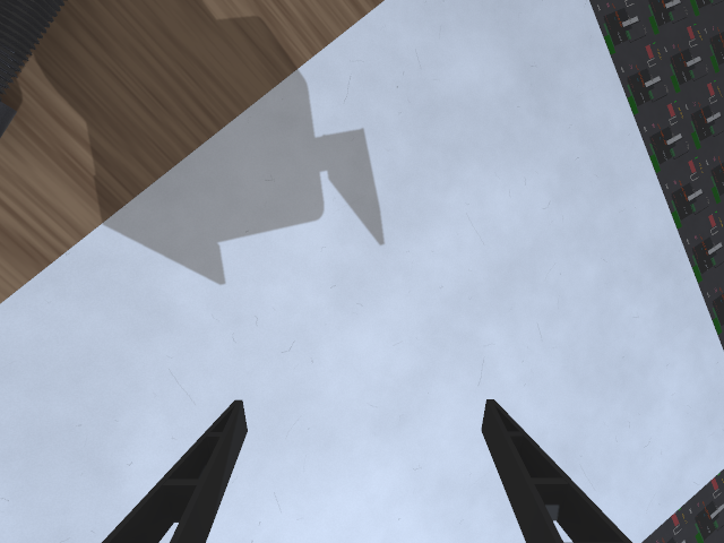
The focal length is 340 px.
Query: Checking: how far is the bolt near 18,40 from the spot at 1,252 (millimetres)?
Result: 99 millimetres.
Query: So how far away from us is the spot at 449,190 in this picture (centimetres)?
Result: 22.2 centimetres.
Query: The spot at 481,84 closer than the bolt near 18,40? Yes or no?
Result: No.
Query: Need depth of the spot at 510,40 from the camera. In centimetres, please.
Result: 23.3 centimetres.
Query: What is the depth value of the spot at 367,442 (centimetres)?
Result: 20.9 centimetres.
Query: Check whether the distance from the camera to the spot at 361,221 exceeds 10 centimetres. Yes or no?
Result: Yes.
